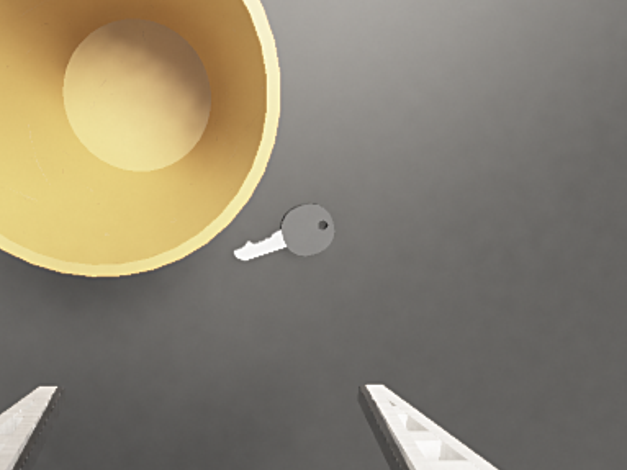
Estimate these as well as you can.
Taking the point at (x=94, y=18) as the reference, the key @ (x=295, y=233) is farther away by 44 millimetres.
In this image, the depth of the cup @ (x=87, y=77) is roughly 173 millimetres.
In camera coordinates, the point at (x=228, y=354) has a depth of 217 millimetres.
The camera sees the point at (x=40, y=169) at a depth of 144 millimetres.
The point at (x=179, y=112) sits 183 millimetres from the camera.
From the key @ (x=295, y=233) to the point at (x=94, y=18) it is 108 millimetres.
